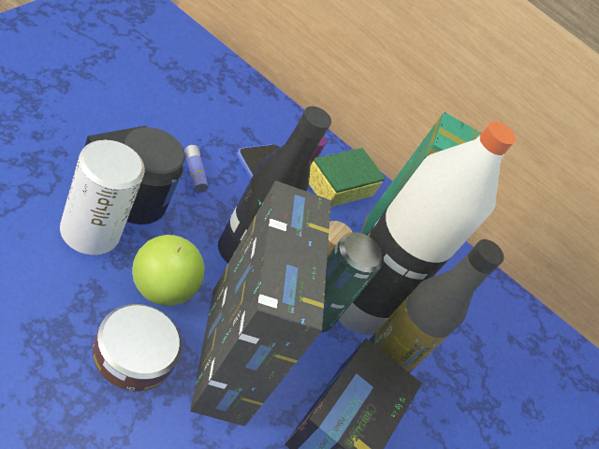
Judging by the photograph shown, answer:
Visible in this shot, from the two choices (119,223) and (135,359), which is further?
(119,223)

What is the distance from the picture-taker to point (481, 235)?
1.345m

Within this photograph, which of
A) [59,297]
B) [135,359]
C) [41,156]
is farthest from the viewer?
[41,156]

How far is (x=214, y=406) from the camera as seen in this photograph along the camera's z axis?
2.515 feet

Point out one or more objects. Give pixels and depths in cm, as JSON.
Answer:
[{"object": "can", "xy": [137, 347], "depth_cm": 76.0}, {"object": "bottle", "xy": [430, 223], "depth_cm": 78.4}]

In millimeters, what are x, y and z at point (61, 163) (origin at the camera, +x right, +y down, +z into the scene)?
(-281, -72, 910)

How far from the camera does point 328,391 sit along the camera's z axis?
78.1 centimetres

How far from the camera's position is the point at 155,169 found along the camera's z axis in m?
0.831

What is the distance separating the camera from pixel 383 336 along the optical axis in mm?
860

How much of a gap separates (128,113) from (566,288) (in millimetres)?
781

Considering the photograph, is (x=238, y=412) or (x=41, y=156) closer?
(x=238, y=412)

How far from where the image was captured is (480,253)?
74.4cm

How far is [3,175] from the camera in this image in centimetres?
86.7

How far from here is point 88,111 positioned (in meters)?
0.978

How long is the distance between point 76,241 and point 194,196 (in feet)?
0.586

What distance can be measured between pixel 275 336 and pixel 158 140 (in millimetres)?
302

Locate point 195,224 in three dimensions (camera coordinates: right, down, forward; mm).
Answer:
(-126, -1, 933)

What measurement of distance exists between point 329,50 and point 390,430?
74.5 centimetres
